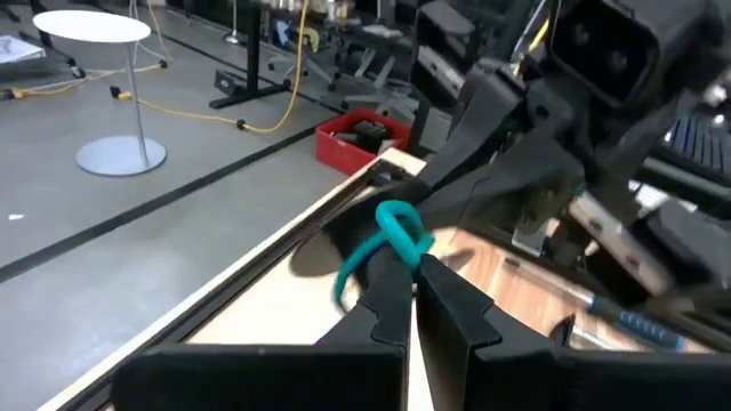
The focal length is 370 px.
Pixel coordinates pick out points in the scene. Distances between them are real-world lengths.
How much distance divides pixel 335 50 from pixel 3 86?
2.38 metres

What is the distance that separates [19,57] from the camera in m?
2.23

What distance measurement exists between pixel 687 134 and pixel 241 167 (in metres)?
1.93

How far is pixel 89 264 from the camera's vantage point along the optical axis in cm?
137.3

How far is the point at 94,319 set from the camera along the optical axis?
1214 mm

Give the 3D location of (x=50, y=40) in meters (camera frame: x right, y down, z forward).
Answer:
(-2.346, -1.244, 2.698)

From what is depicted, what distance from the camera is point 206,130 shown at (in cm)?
234.0

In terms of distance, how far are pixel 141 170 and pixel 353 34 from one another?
1284 mm

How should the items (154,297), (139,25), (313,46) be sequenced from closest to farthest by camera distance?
(154,297)
(139,25)
(313,46)

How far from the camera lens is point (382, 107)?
302.1cm

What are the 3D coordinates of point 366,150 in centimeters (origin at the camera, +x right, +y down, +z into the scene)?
(-1.8, -37.1, 232.9)

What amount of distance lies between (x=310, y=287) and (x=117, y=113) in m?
2.41

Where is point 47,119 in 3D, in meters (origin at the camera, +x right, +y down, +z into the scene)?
(-1.809, -0.506, 2.054)

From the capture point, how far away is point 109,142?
198.2 centimetres

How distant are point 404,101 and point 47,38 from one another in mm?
2682

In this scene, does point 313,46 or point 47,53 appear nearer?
point 47,53

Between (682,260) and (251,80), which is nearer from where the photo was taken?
(682,260)

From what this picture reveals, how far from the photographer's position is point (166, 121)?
2.32 meters

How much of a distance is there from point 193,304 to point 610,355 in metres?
0.45

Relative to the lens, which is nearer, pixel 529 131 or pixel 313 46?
pixel 529 131

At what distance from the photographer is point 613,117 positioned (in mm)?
160

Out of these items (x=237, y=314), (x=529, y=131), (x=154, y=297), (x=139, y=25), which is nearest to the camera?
(x=529, y=131)

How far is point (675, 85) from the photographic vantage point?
0.14 metres
